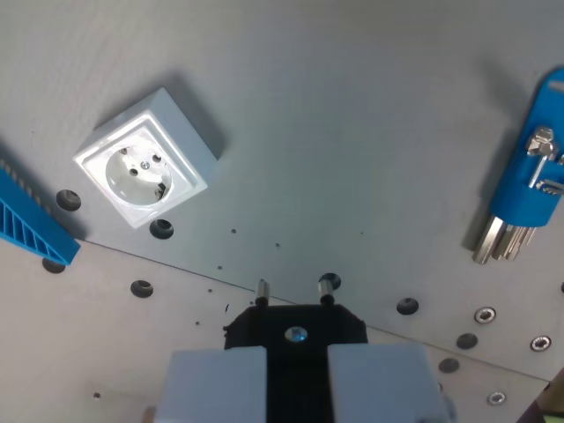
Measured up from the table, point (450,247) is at 0 in.
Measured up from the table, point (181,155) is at 2 in.
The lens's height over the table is 14 in.
